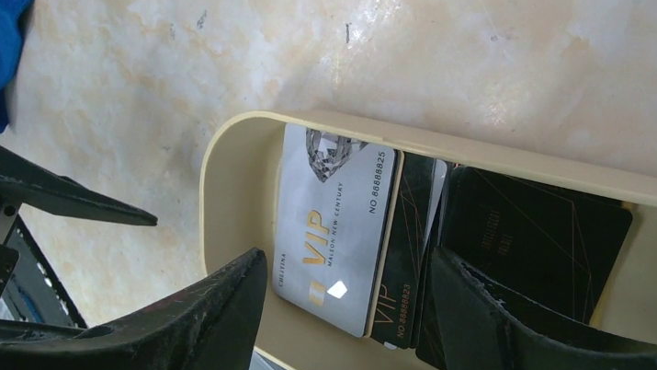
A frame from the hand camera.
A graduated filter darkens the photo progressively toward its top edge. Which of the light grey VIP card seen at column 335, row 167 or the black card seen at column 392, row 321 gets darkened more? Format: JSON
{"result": "the light grey VIP card"}
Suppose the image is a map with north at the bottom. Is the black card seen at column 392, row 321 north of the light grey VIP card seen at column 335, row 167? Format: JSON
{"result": "yes"}
